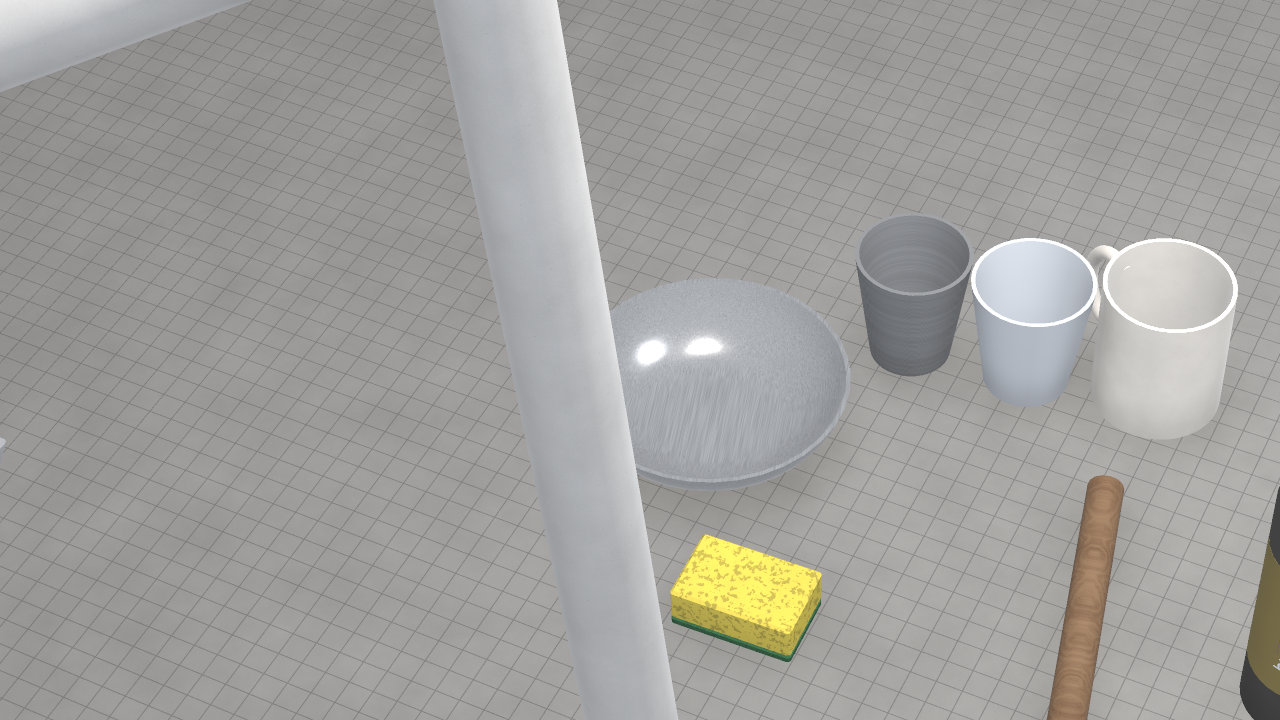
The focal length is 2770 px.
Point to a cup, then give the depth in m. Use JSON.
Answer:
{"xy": [1032, 297], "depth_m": 1.963}

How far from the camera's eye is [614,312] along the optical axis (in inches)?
77.39

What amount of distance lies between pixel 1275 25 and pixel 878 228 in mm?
473

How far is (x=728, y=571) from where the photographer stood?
5.969 ft

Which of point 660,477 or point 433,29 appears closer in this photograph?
point 660,477

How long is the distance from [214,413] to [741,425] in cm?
37.7

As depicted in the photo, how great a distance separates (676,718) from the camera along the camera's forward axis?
1459 millimetres

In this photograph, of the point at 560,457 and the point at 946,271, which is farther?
the point at 946,271

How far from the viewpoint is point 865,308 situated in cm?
195.2

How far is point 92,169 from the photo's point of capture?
2.163 metres

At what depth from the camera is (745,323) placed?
1.988 m

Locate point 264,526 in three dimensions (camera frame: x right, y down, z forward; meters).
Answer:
(-0.259, 0.115, 1.905)

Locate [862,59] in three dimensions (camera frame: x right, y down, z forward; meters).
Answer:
(0.178, -0.241, 2.217)

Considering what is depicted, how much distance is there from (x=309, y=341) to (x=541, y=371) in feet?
2.666

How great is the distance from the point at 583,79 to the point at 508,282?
1.029 meters

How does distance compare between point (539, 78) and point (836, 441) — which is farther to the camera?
point (836, 441)

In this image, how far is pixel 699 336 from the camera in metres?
1.991

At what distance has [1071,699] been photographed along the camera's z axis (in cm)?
174.7
